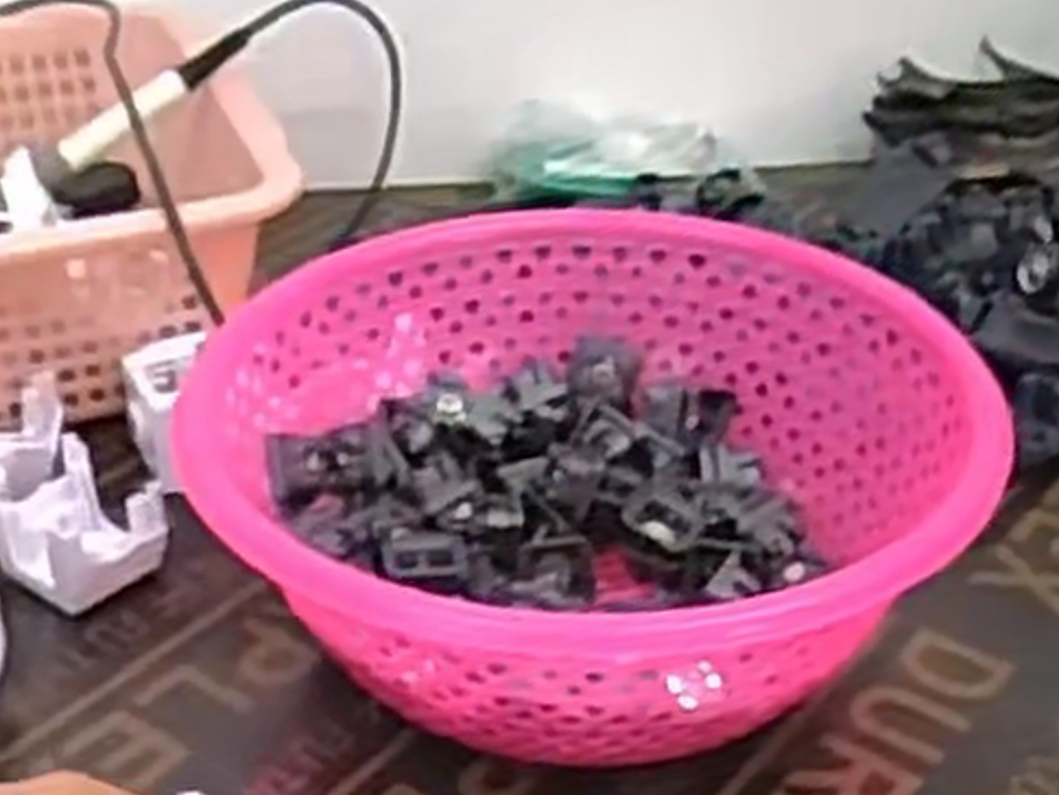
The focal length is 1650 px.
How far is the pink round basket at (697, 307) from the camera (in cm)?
57.1
